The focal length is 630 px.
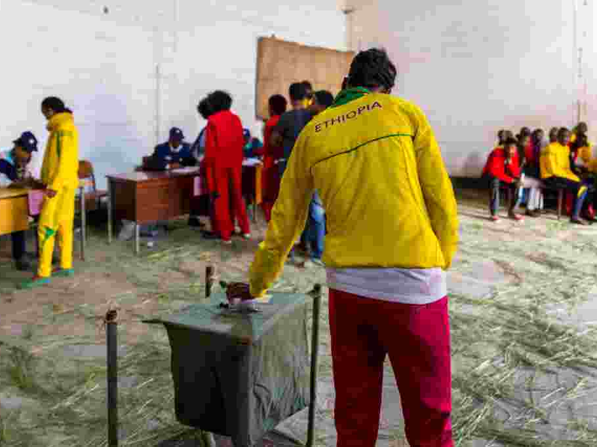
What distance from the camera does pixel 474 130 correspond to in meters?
10.2

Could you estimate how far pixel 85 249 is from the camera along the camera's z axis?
6.02m

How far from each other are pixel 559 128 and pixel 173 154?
5.41 meters

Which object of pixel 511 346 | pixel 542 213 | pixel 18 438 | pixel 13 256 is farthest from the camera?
pixel 542 213

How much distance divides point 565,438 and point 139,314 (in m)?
2.77

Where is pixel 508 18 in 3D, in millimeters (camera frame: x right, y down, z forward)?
(3224, -3144, 9554)

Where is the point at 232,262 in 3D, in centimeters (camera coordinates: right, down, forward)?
(-60, 36, 567)

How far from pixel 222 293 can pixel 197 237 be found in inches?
171

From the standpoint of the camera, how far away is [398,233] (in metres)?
1.72

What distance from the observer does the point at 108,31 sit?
7.14 metres

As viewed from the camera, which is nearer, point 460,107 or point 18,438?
point 18,438

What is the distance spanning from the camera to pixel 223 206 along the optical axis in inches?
252

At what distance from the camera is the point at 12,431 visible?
107 inches

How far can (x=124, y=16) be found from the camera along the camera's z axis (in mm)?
7314

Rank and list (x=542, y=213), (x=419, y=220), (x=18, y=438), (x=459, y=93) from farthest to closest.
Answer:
1. (x=459, y=93)
2. (x=542, y=213)
3. (x=18, y=438)
4. (x=419, y=220)

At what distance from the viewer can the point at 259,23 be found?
9.21 m

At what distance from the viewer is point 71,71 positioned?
6759 mm

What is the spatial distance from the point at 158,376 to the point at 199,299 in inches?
52.0

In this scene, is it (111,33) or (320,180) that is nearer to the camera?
(320,180)

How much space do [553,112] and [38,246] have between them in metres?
7.54

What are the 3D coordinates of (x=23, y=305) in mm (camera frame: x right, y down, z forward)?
(-1944, 579, 4438)

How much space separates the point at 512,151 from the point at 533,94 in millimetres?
2173

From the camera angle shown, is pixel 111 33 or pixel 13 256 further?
pixel 111 33
